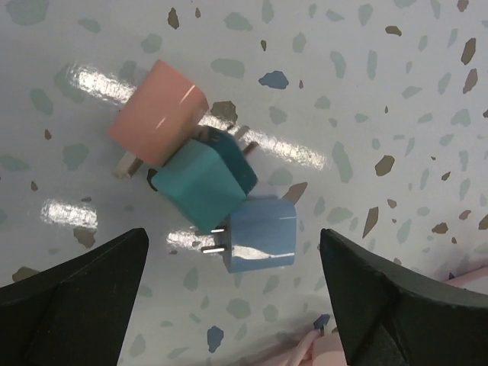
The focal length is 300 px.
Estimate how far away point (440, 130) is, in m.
0.24
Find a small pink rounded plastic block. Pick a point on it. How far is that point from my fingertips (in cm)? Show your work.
Where the fingertips would meet: pixel (232, 234), depth ≈ 14.8 cm
Small pink rounded plastic block: pixel (163, 110), depth ≈ 13.5 cm
Ahead = object depth - fingertip depth = 13.5 - 14.8 = -1.3 cm
Right of the fingertips ≈ -3.1 cm
Down from the fingertips ≈ -5.8 cm
Distance = √(ahead² + right² + down²) = √((-1.3)² + (-3.1)² + (-5.8)²) = 6.7 cm
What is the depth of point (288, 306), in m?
0.23
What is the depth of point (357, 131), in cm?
21.4
